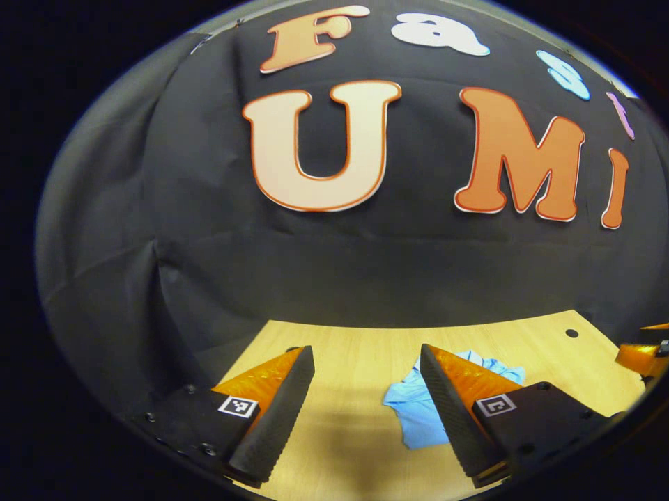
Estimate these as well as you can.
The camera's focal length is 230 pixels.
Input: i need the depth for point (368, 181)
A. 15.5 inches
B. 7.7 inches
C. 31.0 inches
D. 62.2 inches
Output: A
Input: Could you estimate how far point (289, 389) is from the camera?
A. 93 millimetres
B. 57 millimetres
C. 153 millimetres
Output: A
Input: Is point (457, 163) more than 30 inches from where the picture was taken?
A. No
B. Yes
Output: A
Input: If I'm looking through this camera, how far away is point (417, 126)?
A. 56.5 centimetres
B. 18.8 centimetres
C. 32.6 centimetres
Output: C
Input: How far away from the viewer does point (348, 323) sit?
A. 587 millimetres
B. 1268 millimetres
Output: A
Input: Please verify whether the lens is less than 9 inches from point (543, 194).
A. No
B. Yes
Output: A
